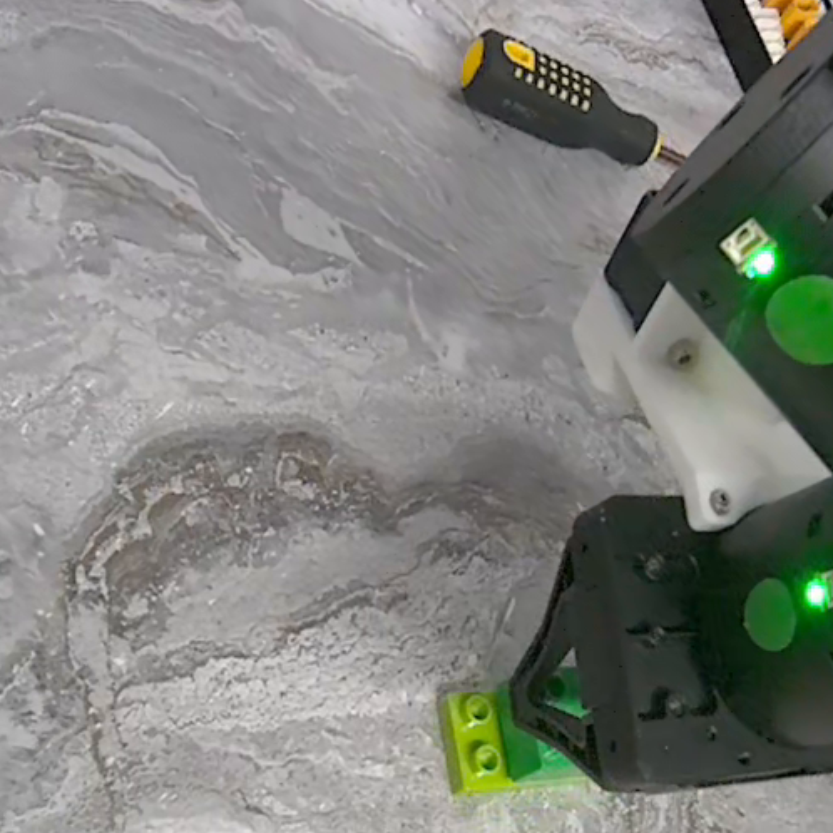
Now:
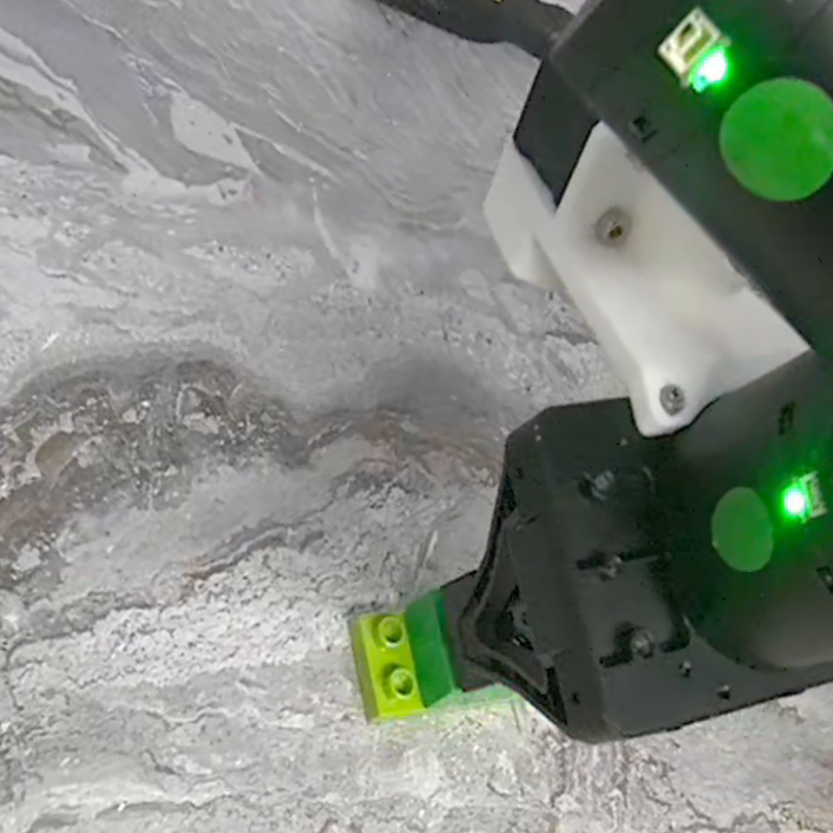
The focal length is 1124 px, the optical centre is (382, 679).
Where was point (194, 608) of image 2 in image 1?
[286, 659]
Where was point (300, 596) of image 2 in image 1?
[384, 653]
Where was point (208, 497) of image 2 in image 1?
[302, 558]
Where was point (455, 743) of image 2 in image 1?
[527, 801]
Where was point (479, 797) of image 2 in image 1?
out of view
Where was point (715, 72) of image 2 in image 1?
moved
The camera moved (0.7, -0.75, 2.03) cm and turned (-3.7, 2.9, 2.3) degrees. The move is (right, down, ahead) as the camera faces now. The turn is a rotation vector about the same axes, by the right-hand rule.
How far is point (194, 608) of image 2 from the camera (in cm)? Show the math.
In image 1: (286, 659)
Lens distortion: small
Without the rotation = (286, 659) rotated by (3.7, -2.9, -2.3) degrees = (226, 591)
Disparity in x = 226 - 194 = 32 px
Pixels from centre = 226 - 382 = -156 px
Depth = (focal length * move right - pixels from centre * move ahead) / disparity = (1124 * 0.7 - (-156) * 2.03) / 32 = (786.8 - (-316.68)) / 32 = 1103.48 / 32 = 34.5 cm
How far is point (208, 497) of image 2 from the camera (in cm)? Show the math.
In image 1: (302, 558)
Lens distortion: small, but non-square pixels can throw off triangulation
Depth: about 35.4 cm
